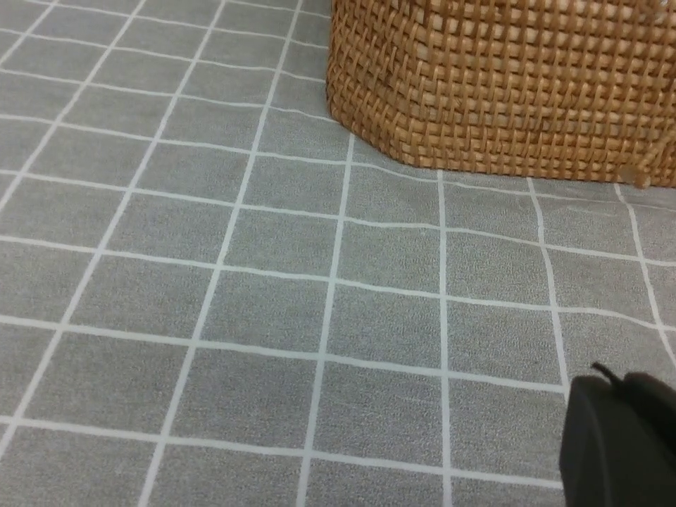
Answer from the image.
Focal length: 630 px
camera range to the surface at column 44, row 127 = 32.1 centimetres.
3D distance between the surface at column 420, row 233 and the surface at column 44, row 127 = 19.1 centimetres.
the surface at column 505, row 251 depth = 29.4 centimetres.
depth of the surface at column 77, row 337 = 23.9 centimetres.
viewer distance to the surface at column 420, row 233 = 29.6 centimetres.
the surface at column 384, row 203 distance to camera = 30.8 centimetres.
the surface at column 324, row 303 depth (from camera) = 26.1 centimetres.
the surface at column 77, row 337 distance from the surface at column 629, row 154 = 27.2 centimetres.
